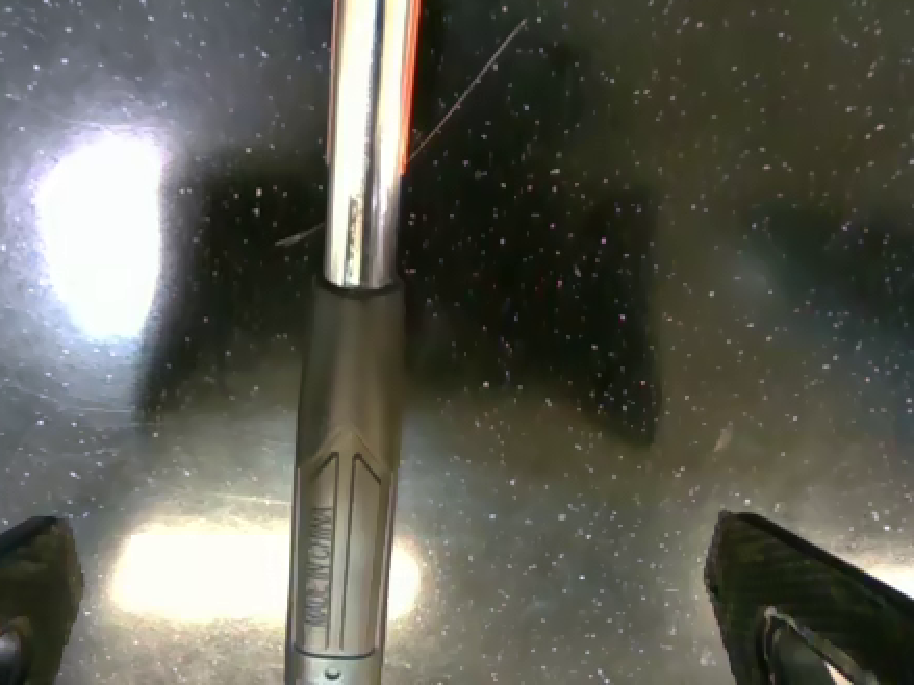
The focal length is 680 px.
**how far left or right do the fingers have to go to be in line with the grey-gripped chrome hammer at [350, 459]
(in metres)**
Left: 0.007 m.

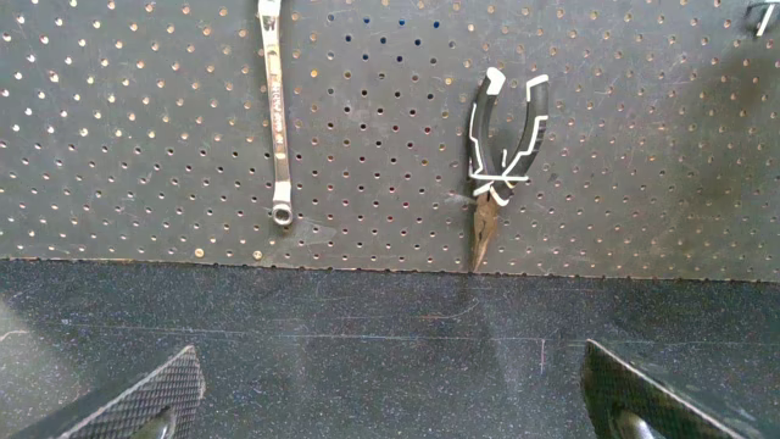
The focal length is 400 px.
**how far left or right do the fingers have to go to be in line with the silver combination wrench at [279, 122]
(in metres)**
Left: 0.093 m.

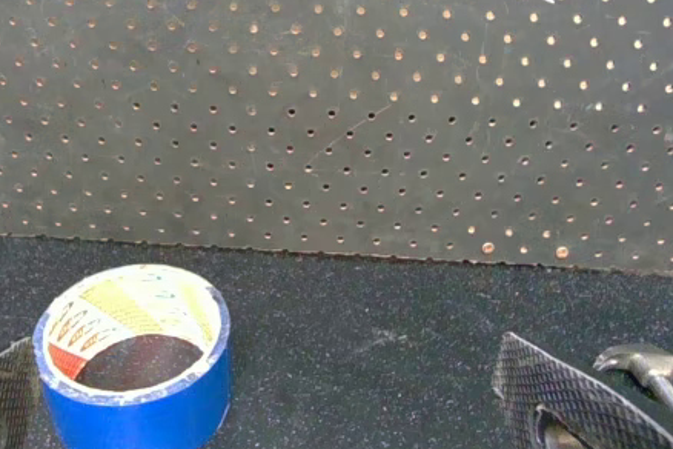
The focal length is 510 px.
**how far left or right do the fingers have to go to be in line with the small hammer at [659, 365]
(in metres)**
Right: 0.208 m.

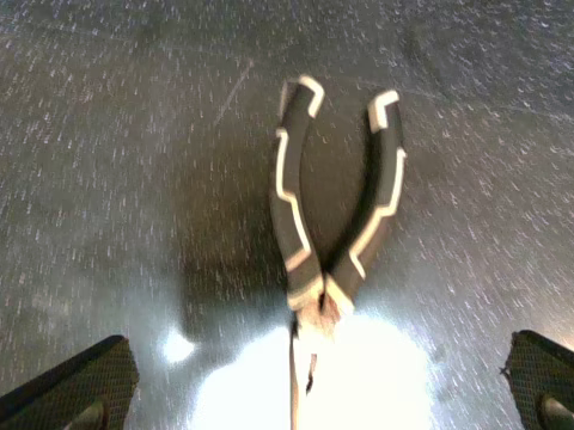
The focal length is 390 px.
**how far left or right do the fingers have to go to be in line with the pliers at [376, 225]
(in metres)**
Right: 0.022 m.

